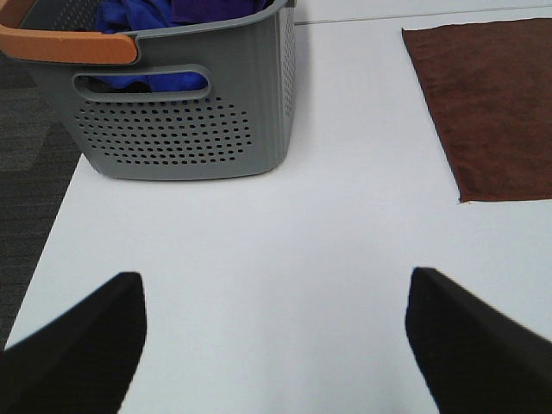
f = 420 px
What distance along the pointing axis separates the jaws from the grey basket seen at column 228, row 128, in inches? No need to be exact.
12
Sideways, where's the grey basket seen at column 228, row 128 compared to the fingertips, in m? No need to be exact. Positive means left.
+0.04
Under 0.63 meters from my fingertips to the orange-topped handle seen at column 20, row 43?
yes
